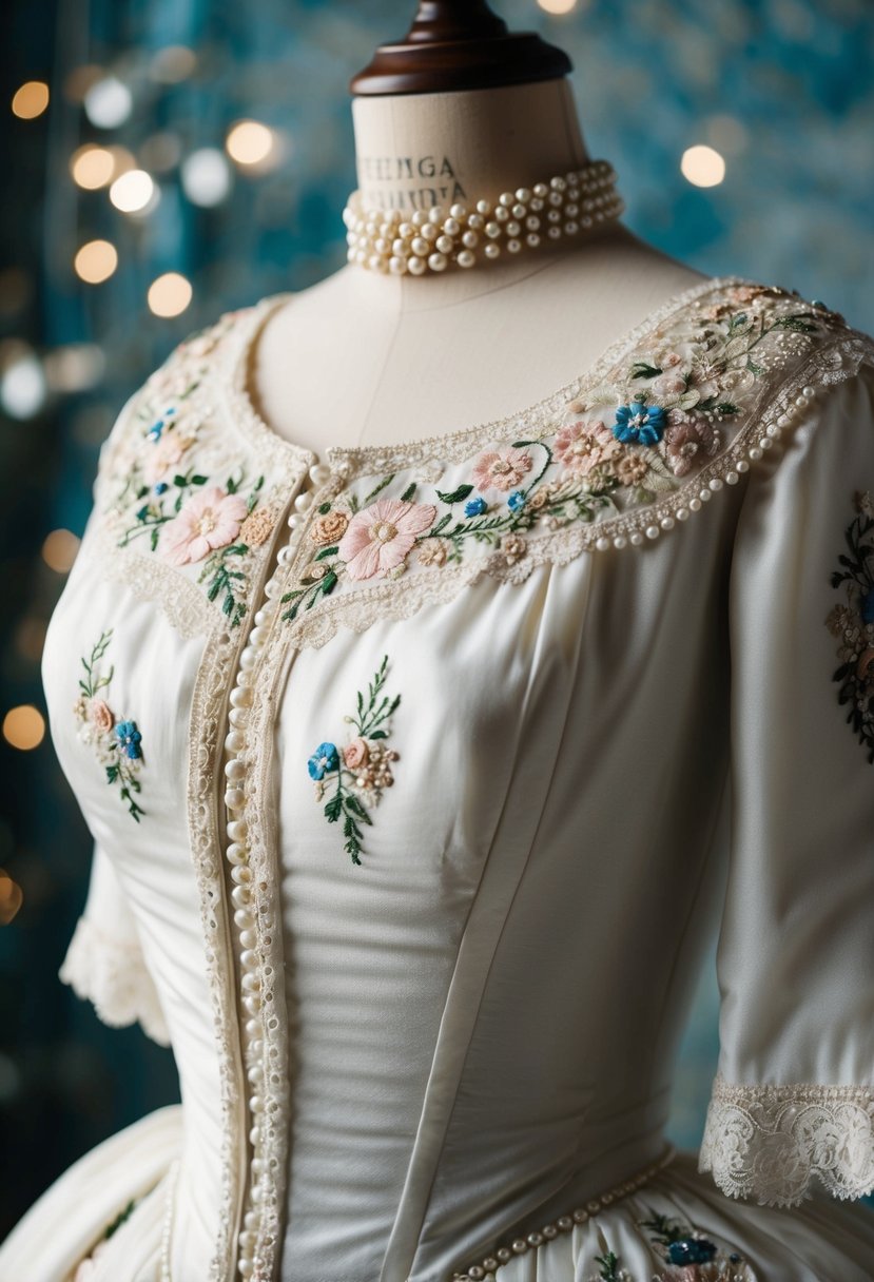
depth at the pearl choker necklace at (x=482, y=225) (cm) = 85
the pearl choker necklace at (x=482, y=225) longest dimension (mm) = 115
